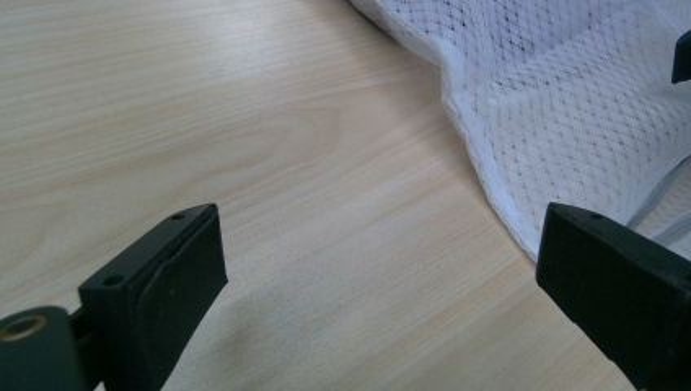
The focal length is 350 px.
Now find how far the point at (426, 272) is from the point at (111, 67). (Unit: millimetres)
About 178 millimetres apart.
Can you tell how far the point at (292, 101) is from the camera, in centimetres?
I'd say 18.0 centimetres.
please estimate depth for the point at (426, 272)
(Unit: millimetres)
The camera is 145 millimetres from the point at (426, 272).
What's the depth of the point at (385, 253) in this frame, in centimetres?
14.7 centimetres from the camera.
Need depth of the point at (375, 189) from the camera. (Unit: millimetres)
Estimated at 162 millimetres.
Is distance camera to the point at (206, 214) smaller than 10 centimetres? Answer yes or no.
Yes
